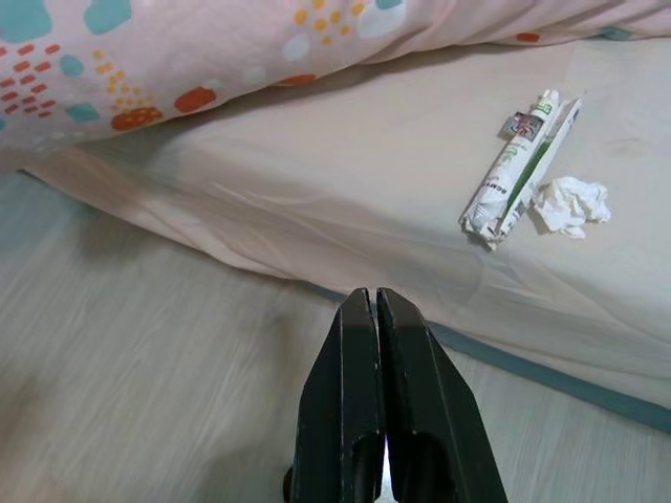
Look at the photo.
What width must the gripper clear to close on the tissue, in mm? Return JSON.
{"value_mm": 50}
